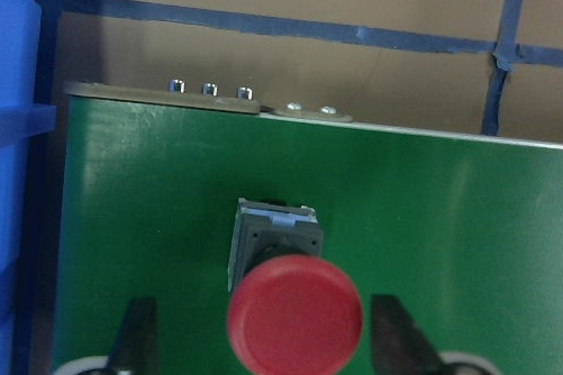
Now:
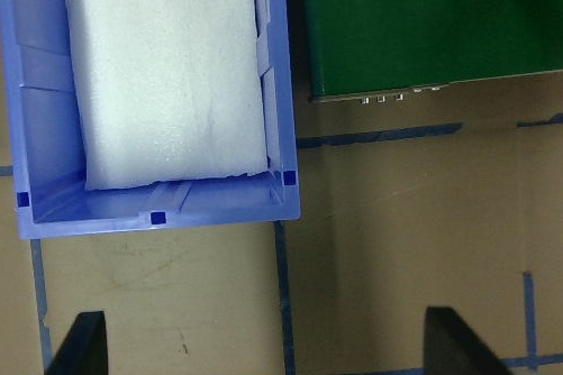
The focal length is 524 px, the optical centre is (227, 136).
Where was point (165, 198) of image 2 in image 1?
out of view
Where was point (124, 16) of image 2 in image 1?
out of view
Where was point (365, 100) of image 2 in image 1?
out of view
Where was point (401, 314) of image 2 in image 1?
out of view
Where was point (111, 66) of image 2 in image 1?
out of view
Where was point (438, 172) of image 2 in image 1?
out of view
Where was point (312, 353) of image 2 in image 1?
out of view
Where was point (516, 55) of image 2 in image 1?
out of view
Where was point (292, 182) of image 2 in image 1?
out of view
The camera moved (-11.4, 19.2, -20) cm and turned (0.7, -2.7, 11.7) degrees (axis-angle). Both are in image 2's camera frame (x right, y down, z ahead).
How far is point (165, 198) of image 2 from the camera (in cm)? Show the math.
In image 1: out of view, so can't triangulate
Depth by eye ≈ 42.0 cm
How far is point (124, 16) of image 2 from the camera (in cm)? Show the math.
In image 1: out of view, so can't triangulate
Depth by eye ≈ 47.9 cm
